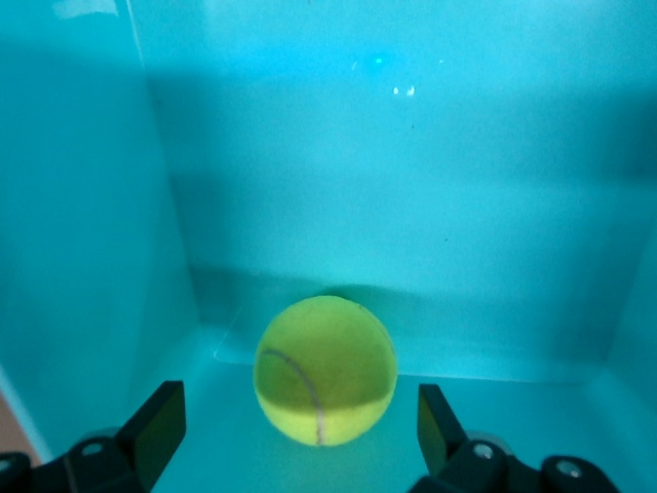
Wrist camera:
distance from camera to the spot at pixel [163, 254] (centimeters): 19
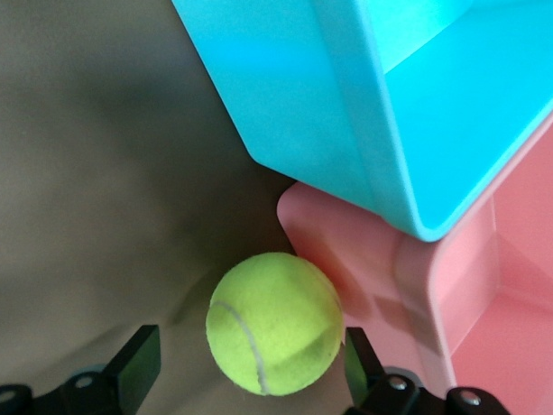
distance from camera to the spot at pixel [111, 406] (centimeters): 9
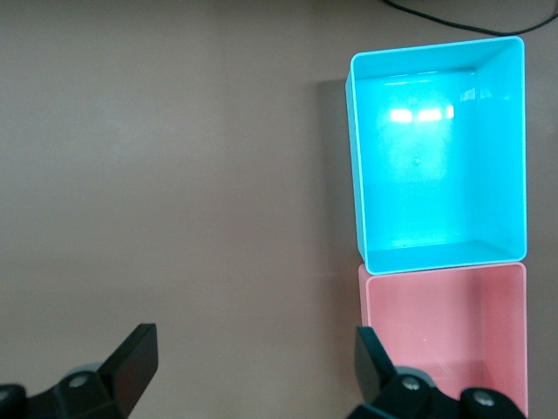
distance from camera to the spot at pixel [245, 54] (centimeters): 57
